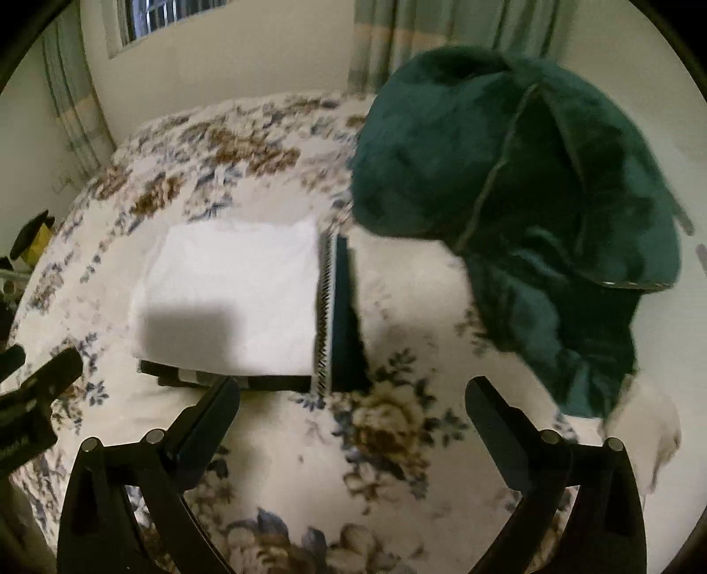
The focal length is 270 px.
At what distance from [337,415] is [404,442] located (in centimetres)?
8.8

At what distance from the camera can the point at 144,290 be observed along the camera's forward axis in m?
0.22

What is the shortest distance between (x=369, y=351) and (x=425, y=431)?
127mm

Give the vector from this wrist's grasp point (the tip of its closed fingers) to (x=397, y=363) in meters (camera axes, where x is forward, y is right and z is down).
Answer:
(0.212, 0.056, 0.045)

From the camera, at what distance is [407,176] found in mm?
356

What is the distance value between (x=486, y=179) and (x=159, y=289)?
0.45 m

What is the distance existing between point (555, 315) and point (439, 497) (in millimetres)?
312

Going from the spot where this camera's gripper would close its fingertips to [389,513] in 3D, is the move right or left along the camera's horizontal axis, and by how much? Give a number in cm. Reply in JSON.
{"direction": "right", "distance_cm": 4.2}

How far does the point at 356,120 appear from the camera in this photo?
2.174 ft

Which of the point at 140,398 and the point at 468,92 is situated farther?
the point at 468,92

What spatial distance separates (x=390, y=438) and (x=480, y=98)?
592 millimetres

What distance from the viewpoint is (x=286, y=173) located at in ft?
1.66

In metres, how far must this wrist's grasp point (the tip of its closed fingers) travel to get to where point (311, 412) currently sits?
0.21

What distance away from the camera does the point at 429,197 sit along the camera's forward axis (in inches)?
14.25

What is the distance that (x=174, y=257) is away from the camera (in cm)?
24.2

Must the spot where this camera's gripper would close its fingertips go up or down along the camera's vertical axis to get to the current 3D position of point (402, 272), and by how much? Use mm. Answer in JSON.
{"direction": "up", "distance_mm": 79}

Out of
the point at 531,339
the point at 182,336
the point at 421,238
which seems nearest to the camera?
the point at 182,336

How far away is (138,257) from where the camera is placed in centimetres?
38.2

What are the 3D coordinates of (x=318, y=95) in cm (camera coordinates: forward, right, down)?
(77.7, -12.4, -74.5)

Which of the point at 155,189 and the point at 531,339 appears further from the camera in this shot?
the point at 155,189

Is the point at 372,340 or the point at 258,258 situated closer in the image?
the point at 258,258

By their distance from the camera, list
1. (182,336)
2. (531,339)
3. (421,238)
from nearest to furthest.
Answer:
(182,336) → (531,339) → (421,238)

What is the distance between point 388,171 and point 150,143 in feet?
2.83

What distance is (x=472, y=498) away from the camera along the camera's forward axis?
25.2 cm

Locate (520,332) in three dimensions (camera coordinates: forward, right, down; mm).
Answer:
(343, 247, 47)

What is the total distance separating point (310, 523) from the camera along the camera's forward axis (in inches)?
9.08

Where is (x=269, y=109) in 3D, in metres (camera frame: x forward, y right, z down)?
(0.703, -0.273, -0.630)
